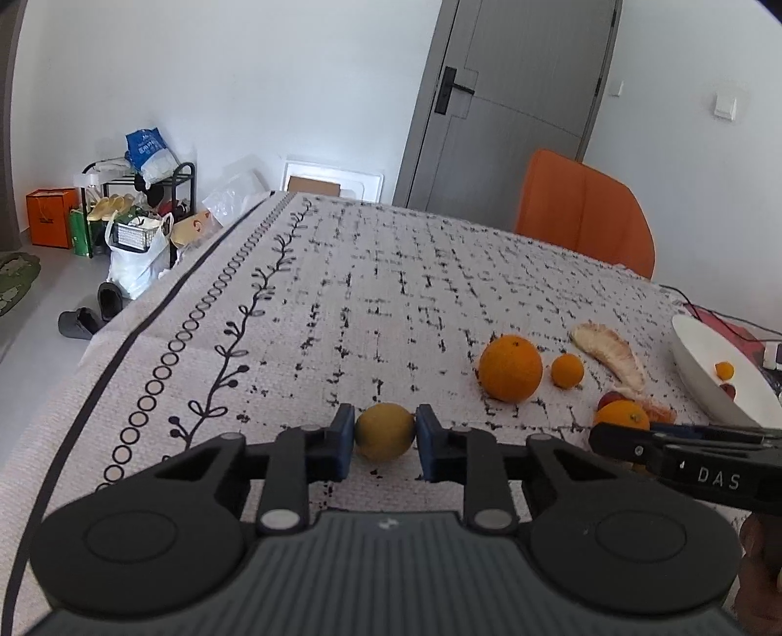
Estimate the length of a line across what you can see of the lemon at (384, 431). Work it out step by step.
Physical span ≈ 2.3 cm
Edges: (384, 402), (384, 462)
Span in the image = 462 − 402 = 60 px
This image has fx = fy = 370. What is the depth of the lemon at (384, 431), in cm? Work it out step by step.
Depth = focal length × physical span / span in the image = 370 × 2.3 / 60 = 14.2 cm
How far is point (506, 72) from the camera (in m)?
1.312
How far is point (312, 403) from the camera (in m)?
0.183
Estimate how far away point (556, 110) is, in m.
1.413
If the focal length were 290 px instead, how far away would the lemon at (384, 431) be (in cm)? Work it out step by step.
Depth = focal length × physical span / span in the image = 290 × 2.3 / 60 = 11.1 cm
